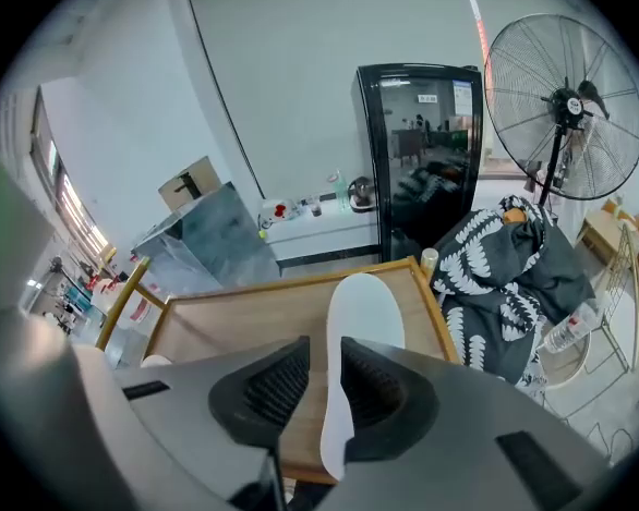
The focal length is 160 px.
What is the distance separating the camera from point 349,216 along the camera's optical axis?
3.529 ft

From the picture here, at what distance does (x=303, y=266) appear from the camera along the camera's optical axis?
4.577ft

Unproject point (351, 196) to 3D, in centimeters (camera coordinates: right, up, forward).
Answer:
(22.4, 41.4, 110.3)

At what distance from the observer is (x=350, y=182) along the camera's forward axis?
110.5cm

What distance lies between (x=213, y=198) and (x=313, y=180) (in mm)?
680

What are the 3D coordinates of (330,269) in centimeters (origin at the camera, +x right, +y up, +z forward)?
(9.1, -11.3, 129.4)

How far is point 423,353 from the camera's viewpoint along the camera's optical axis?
0.172 meters

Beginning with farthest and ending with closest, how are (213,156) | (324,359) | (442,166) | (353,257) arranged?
(353,257) > (213,156) > (442,166) > (324,359)

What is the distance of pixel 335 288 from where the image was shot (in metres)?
0.283

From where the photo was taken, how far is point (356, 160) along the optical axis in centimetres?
100.8

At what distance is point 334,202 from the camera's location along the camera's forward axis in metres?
1.188

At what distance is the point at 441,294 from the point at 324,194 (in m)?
1.025

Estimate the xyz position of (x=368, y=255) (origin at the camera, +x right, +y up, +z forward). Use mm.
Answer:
(393, 0, 1298)

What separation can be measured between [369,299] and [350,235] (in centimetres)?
96.7

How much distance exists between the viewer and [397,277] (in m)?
0.263

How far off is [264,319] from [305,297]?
8.7cm

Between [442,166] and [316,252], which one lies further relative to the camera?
[316,252]

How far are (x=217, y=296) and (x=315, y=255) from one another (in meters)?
0.996

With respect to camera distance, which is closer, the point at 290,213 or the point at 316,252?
the point at 290,213

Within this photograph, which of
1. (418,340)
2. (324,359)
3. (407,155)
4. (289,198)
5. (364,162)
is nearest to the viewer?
(418,340)

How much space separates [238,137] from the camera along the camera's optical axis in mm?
933

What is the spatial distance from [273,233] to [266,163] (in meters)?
0.512

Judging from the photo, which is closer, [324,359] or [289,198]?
[324,359]
